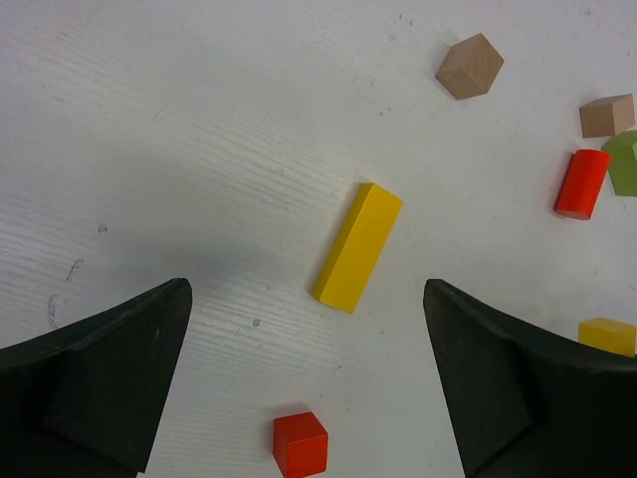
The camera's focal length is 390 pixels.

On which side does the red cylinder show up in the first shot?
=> right
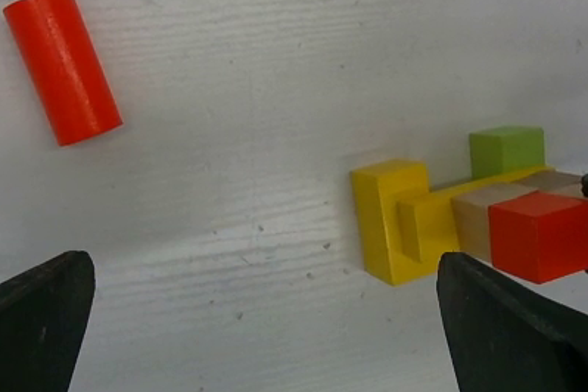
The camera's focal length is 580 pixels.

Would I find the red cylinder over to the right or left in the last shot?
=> left
